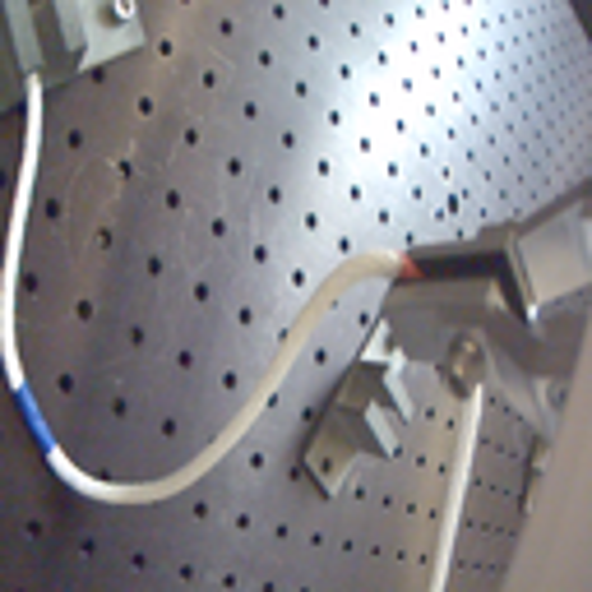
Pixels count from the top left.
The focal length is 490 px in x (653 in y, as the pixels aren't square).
(1) Find the distance between the spot at (x=117, y=464) and the camera.
Solution: 201 mm
(2) Find the distance between the spot at (x=71, y=376) and the camera.
Solution: 190 mm
(3) Find the distance between the spot at (x=238, y=131) and the camera.
Solution: 237 mm
(4) Find the distance between the spot at (x=409, y=427) and the camera.
Solution: 308 mm
(5) Find the distance between the spot at (x=358, y=534) and the camera.
Solution: 283 mm
(6) Find the distance between the spot at (x=131, y=191) and the camera.
Solution: 206 mm
(7) Less than 300 mm between the lens and the spot at (x=233, y=413)? True or false?
Solution: True
